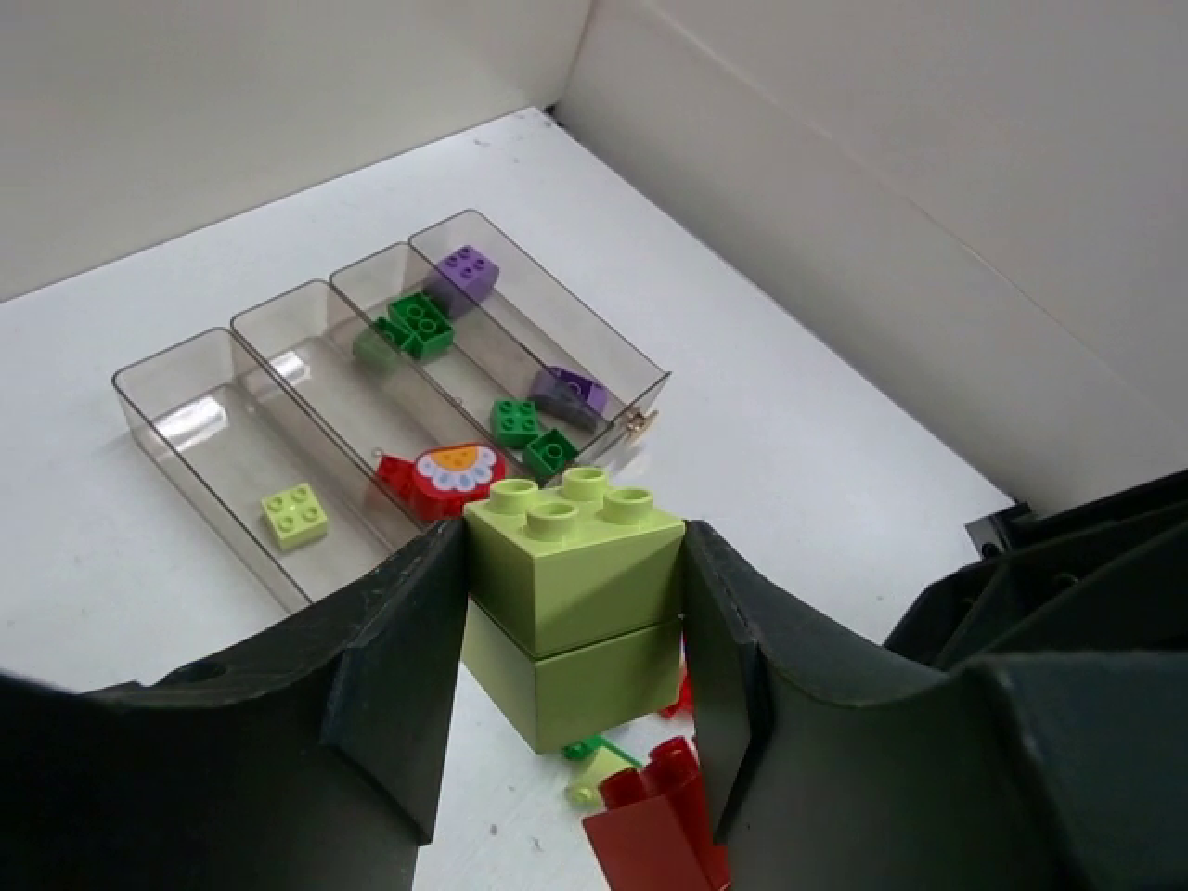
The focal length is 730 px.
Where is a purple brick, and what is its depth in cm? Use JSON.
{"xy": [464, 279], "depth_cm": 59.8}
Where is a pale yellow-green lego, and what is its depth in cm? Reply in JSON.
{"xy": [576, 567], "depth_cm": 12.2}
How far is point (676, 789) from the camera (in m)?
0.147
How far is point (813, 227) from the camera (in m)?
0.764
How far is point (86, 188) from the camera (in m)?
0.488
